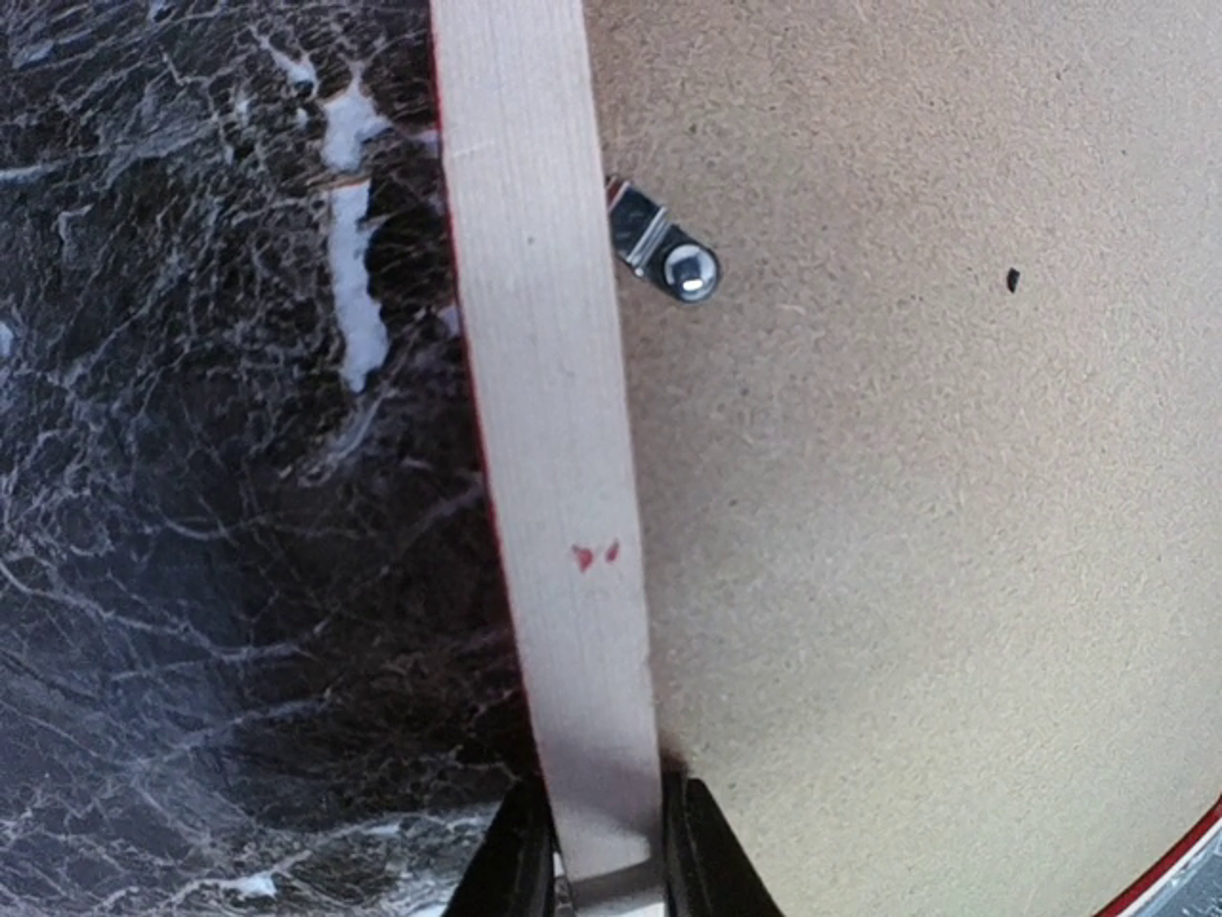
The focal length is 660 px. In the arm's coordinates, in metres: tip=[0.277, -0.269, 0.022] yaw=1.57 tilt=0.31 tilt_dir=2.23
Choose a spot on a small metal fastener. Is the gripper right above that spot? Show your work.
Small metal fastener: at (659, 253)
Spot straight below the gripper: (610, 808)
Error right in the image ≈ 0.007 m
Error up in the image ≈ 0.080 m
Image right, in the arm's axes = (cos(yaw), sin(yaw)) = (cos(1.57), sin(1.57)) = (0.001, 1.000)
Image up, in the arm's axes = (-sin(yaw), cos(yaw)) = (-1.000, 0.001)
Move = error right × image right + error up × image up = 0.007 × (0.001, 1.000) + 0.080 × (-1.000, 0.001) = (-0.080, 0.007) m
Target = tip + move = (0.277, -0.269) + (-0.080, 0.007) = (0.197, -0.262) m
Distance to move = √((-0.080)² + 0.007²) = 0.080 m
Lined up (within 0.02 m)? 0.080 ≥ 0.02, so no
